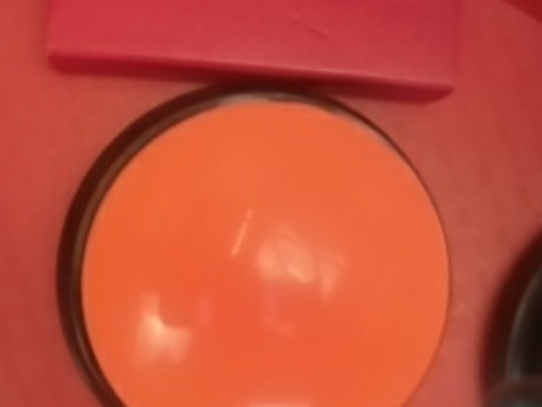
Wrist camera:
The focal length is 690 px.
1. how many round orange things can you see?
there's just one round orange thing.
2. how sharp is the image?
a bit soft and blurry
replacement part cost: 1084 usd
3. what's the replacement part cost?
the replacement part costs 1084 usd.
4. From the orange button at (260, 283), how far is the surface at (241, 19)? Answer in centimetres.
around 5.6 cm
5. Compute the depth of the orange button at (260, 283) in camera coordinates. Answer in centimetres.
around 12.3 cm
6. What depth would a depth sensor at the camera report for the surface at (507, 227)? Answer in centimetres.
around 16.5 cm
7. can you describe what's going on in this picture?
a shiny orange dome, like a big push button with a dark rim, sits on a reddish surface. a pinkish-red block-like object lies just above it, and part of something dark pokes in at the right edge.
